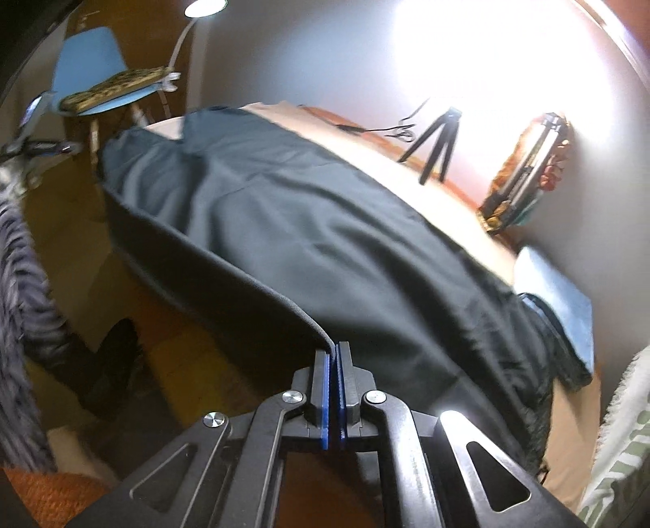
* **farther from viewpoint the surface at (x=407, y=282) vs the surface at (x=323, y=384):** the surface at (x=407, y=282)
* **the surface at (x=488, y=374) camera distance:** 0.180m
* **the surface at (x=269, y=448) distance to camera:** 0.053m
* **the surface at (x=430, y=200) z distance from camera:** 0.390m
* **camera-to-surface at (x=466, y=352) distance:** 0.195m
